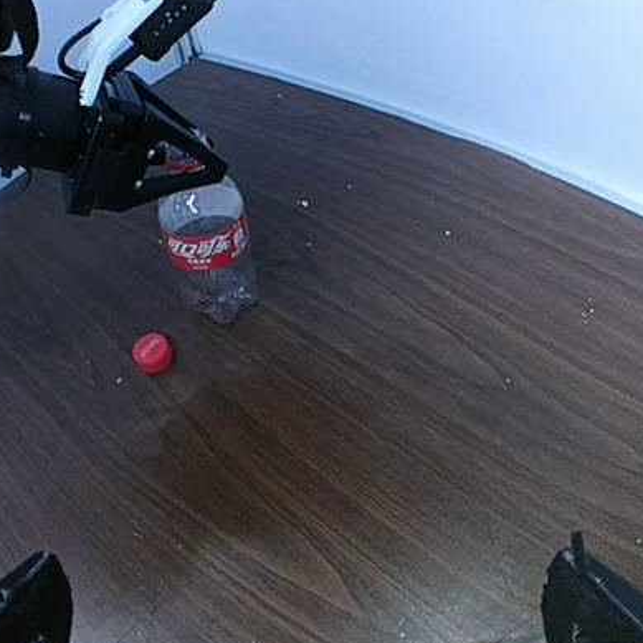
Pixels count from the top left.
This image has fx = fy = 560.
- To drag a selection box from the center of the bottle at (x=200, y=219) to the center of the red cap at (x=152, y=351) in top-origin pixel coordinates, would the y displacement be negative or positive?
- Positive
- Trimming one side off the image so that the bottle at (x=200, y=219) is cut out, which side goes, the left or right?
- Left
